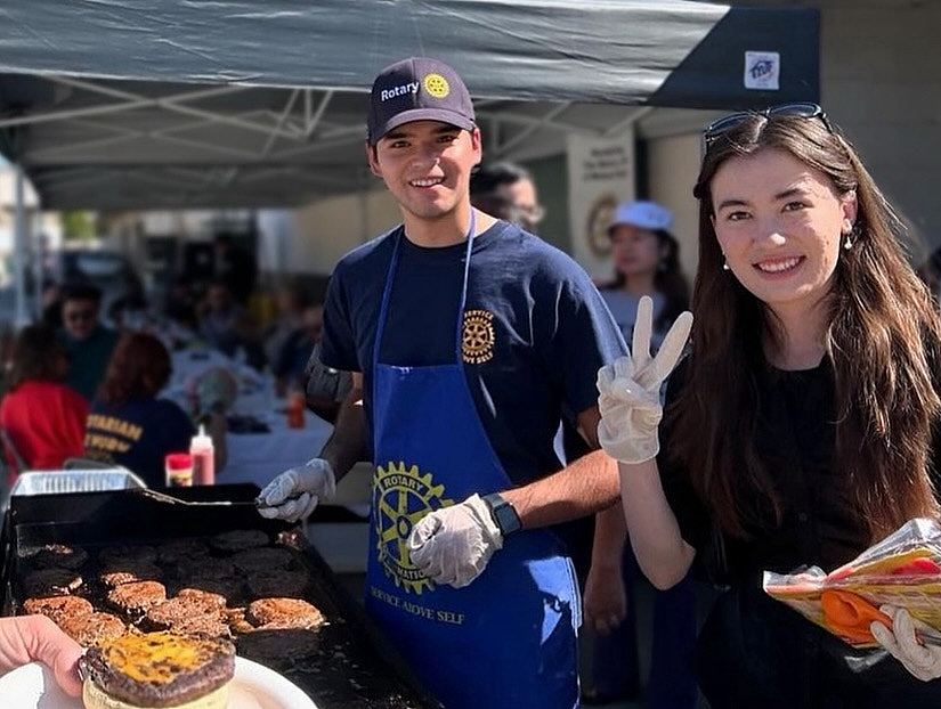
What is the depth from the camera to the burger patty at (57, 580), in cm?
247.1
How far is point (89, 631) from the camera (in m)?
2.21
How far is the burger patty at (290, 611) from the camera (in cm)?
227.1
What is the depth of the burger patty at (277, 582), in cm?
246.7
